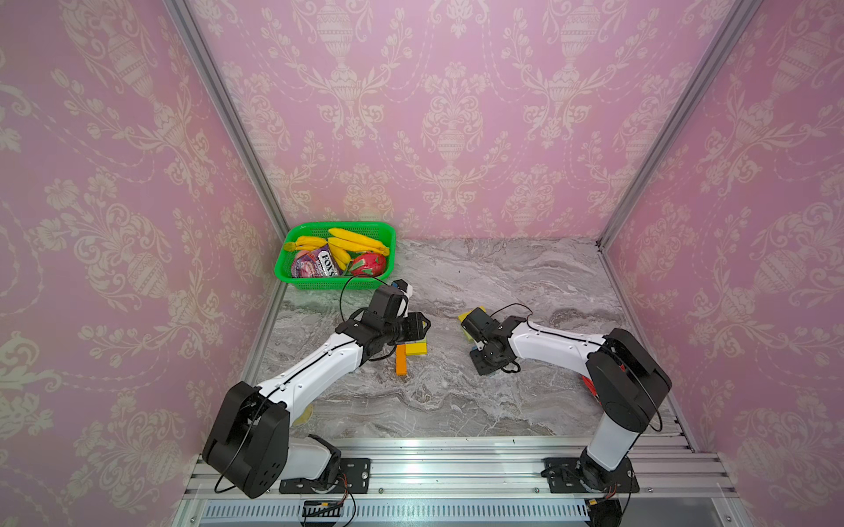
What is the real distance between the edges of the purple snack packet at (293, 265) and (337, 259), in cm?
13.9
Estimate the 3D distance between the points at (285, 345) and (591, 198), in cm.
109.5
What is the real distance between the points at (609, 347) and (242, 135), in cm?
103.3
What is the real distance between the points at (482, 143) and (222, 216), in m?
0.748
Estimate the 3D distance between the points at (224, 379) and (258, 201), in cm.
54.9
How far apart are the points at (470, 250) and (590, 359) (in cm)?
76.4
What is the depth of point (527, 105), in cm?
87.1
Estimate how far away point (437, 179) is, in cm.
105.0
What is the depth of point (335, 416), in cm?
84.6
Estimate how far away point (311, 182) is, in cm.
105.9
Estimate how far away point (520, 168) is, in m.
1.013
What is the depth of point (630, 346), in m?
0.499
